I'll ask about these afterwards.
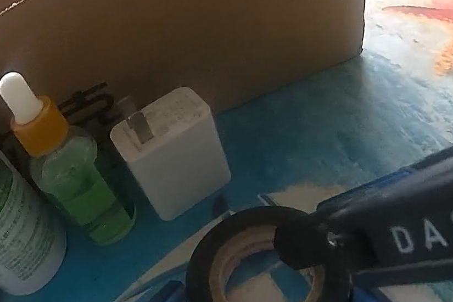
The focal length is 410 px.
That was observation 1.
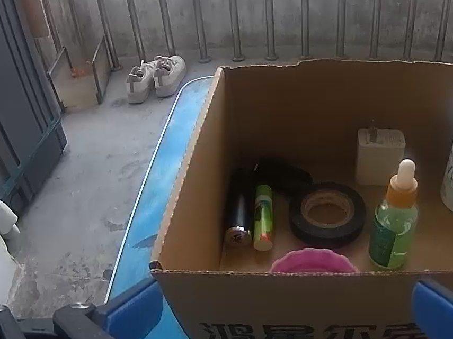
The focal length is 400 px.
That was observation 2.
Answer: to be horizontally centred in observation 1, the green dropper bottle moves right.
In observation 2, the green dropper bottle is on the right.
